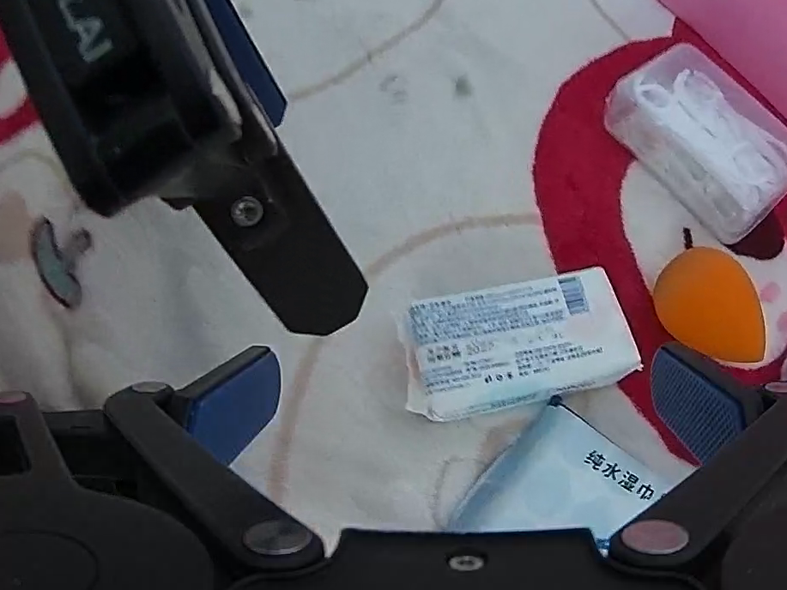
The object referred to as the wet-wipe pack at <526, 341> is roughly 8 centimetres long.
A gripper closing on the wet-wipe pack at <526, 341> needs an opening of about 4 centimetres.
The scene depth at the light-blue wet wipes pack at <559, 477> is 20 centimetres.
In camera coordinates, the wet-wipe pack at <526, 341> has a depth of 22 centimetres.
